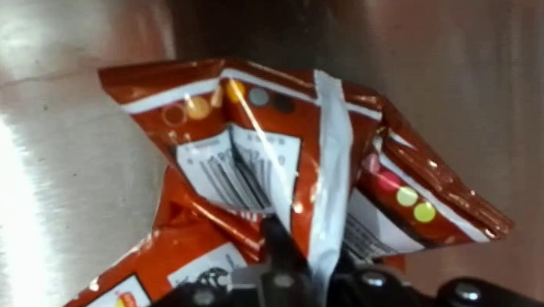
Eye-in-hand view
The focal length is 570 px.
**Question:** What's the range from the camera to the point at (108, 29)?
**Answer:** 18.6 centimetres

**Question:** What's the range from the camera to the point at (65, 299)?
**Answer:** 21.8 centimetres

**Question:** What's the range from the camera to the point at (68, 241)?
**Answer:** 21.0 centimetres

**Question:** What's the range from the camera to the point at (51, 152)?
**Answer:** 19.8 centimetres

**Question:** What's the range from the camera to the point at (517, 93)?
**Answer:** 19.0 centimetres

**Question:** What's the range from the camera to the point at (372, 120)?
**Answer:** 15.6 centimetres

